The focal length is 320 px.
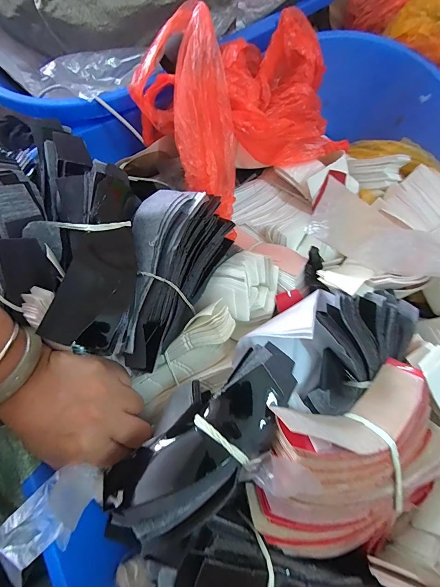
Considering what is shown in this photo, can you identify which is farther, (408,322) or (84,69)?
(84,69)

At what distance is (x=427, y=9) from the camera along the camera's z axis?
1.159 ft

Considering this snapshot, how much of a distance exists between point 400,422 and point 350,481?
0.194 feet

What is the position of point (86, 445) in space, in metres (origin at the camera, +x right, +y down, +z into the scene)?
(-0.099, 0.112, 0.235)

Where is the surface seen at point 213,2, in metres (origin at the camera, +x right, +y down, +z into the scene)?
(-0.008, -0.341, 0.366)

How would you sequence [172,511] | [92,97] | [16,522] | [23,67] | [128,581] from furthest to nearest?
[23,67] > [92,97] > [128,581] > [16,522] > [172,511]

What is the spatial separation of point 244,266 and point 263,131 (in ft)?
0.425

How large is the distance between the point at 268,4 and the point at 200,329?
0.385m

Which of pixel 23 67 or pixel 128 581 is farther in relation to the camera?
pixel 23 67

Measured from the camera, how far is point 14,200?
0.758 ft

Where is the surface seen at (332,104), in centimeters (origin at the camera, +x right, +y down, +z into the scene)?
(15.1, -25.5, 42.5)

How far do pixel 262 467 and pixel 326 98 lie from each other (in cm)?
44.6

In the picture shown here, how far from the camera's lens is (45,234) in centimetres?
24.9

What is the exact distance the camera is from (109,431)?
0.802 feet

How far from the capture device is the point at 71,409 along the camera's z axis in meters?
0.240

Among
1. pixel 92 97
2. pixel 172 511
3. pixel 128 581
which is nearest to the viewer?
pixel 172 511

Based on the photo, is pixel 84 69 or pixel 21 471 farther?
pixel 84 69

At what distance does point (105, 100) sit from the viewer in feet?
1.006

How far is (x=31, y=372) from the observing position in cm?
24.9

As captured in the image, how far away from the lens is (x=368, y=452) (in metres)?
0.219

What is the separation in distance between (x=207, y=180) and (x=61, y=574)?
341 millimetres

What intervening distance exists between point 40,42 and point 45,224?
12.43 inches

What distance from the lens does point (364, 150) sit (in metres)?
0.410
